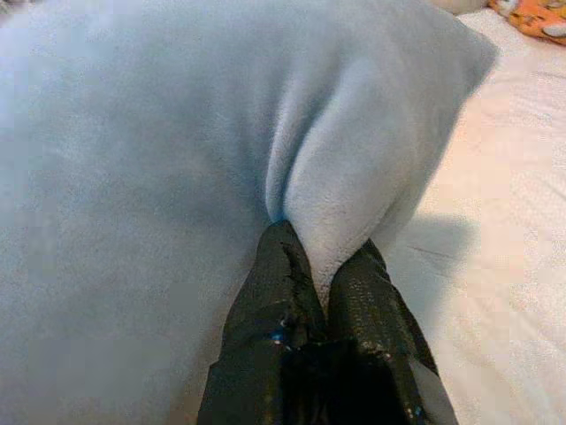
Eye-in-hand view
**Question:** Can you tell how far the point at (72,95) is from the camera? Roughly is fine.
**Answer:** About 10 cm

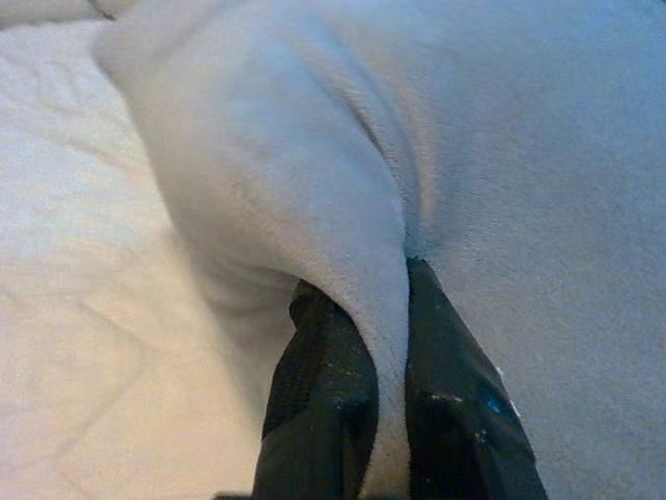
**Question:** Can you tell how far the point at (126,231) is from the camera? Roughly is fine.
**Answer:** About 40 cm

